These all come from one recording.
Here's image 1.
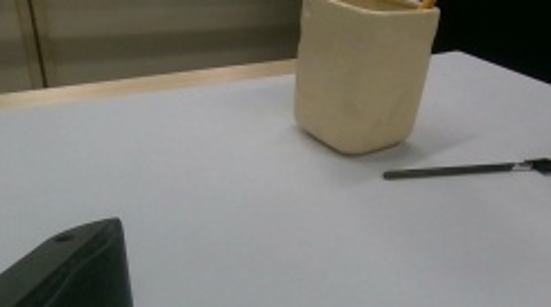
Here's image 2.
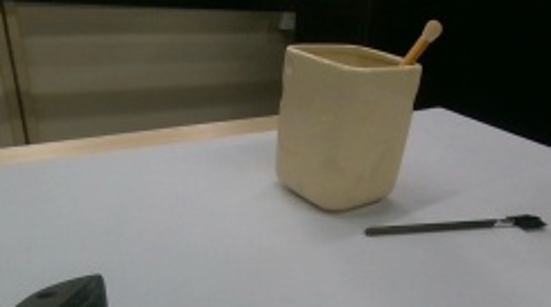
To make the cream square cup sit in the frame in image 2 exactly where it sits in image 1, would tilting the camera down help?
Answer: yes
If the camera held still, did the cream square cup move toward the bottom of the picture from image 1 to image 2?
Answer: yes
